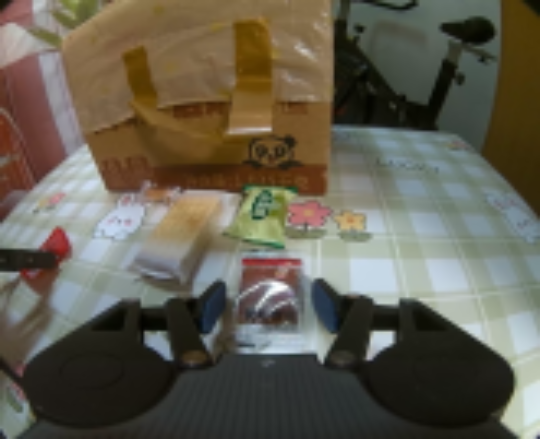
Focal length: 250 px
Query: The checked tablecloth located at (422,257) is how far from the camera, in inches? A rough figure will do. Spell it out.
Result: seven inches
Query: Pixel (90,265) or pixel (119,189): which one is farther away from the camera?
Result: pixel (119,189)
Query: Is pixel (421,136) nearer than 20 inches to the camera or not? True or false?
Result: true
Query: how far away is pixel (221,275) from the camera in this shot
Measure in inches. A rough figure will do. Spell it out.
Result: seven inches
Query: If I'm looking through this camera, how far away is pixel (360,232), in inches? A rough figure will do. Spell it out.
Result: eight inches
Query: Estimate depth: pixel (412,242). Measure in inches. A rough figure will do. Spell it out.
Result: seven inches
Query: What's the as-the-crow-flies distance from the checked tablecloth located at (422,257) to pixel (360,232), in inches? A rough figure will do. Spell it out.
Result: two inches
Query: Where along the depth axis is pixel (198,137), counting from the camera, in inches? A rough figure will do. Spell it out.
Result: six inches
